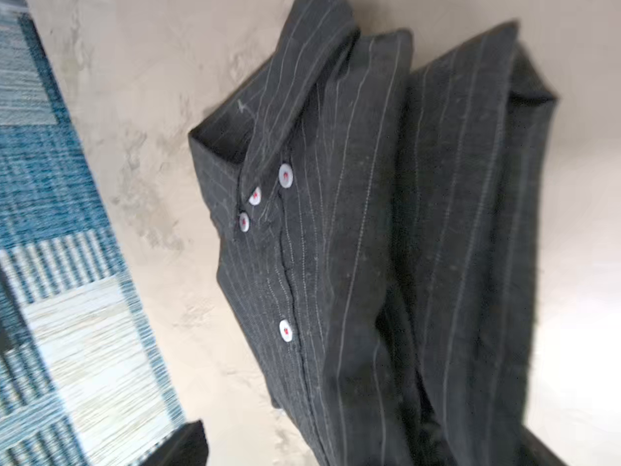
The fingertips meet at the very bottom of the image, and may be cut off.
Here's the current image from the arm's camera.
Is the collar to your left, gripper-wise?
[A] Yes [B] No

[A]

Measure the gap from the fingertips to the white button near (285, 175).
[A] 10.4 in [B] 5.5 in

[B]

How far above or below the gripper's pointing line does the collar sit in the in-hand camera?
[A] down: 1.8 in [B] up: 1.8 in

[B]

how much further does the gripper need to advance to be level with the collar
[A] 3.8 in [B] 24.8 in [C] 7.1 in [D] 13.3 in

[C]

